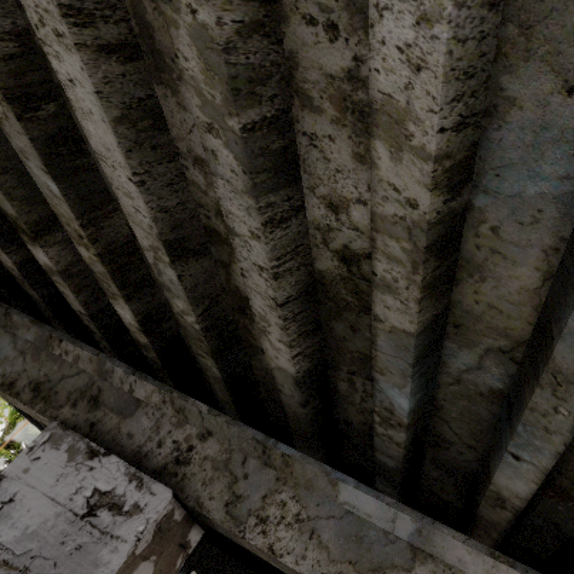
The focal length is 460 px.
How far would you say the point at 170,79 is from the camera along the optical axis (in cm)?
146

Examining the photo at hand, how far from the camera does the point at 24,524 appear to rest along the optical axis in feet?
7.35

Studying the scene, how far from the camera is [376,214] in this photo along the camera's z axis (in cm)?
113

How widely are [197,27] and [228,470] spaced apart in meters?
1.93

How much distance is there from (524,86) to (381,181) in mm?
362

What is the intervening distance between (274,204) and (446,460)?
1584 millimetres

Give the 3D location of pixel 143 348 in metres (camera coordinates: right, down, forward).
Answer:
(-0.84, 0.37, 2.92)

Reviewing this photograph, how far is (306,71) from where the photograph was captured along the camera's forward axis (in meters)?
1.16

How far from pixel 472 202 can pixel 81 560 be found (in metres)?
2.13

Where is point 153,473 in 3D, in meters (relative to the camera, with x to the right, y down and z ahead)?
(-0.65, 0.93, 2.43)

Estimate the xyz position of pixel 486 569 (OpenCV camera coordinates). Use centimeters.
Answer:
(80, 113, 175)

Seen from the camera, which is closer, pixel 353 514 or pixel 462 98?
pixel 462 98

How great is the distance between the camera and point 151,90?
152 centimetres

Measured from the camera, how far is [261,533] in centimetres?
213

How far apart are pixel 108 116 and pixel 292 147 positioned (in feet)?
1.94

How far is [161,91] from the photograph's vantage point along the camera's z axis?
1.52 metres

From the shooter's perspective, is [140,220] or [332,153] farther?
[140,220]

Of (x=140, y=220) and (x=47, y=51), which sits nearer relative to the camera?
(x=47, y=51)

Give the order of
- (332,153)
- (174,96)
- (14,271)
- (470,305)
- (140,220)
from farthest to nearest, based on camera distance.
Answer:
(14,271), (140,220), (174,96), (470,305), (332,153)

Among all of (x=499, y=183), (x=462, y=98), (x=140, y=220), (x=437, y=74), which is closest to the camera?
(x=437, y=74)

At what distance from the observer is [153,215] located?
1767 mm

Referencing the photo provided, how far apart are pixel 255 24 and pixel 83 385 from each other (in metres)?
2.32

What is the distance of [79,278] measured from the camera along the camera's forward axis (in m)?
2.86
